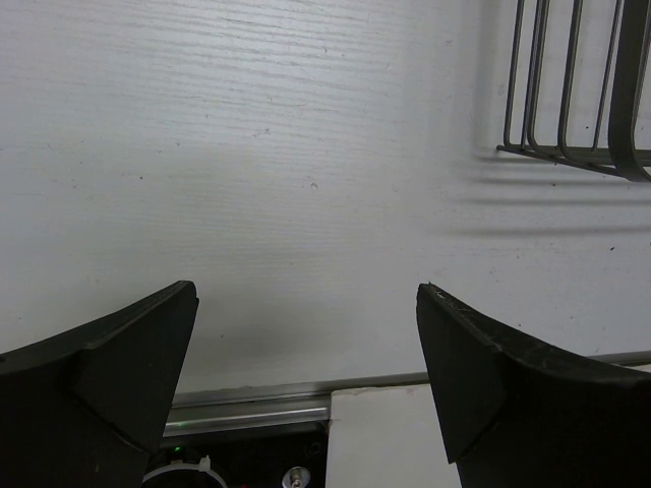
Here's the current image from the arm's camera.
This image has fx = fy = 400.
Between pixel (302, 357) and pixel (128, 455), the one closer to the camera is pixel (128, 455).
The direct distance between pixel (360, 124) and pixel (505, 161) works out to 11.0 cm.
Of pixel (186, 244) and pixel (505, 161), the one farther from the camera is pixel (505, 161).
The distance separating pixel (186, 244) and pixel (498, 107) is roughly 22.1 cm.
Pixel (561, 288) and pixel (498, 107) differ in depth, and the closer of them is pixel (498, 107).
The vector from pixel (561, 288) to pixel (128, 455) has a length of 32.2 cm.
Measured from the camera, pixel (360, 124) is 24.4 cm away.
